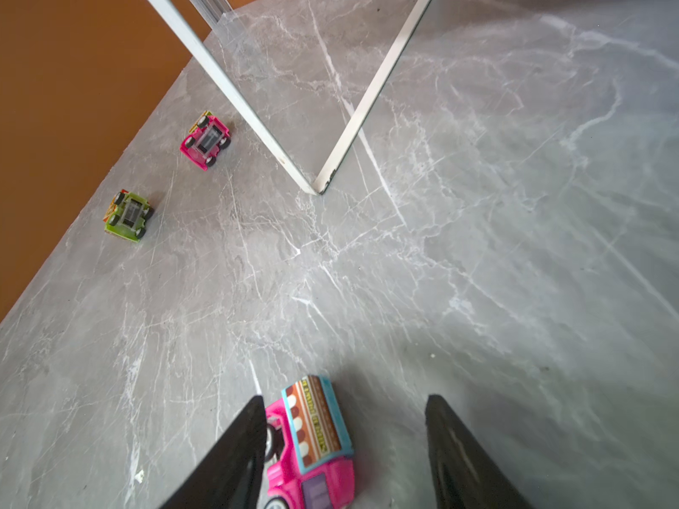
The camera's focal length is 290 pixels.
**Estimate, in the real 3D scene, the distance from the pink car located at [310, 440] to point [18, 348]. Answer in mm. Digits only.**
415

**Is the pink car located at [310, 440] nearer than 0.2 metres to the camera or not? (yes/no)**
Yes.

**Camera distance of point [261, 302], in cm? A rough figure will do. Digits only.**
18

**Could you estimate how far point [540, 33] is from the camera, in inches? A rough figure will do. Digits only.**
6

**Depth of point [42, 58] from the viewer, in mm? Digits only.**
396

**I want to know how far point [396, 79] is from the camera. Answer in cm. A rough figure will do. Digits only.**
21

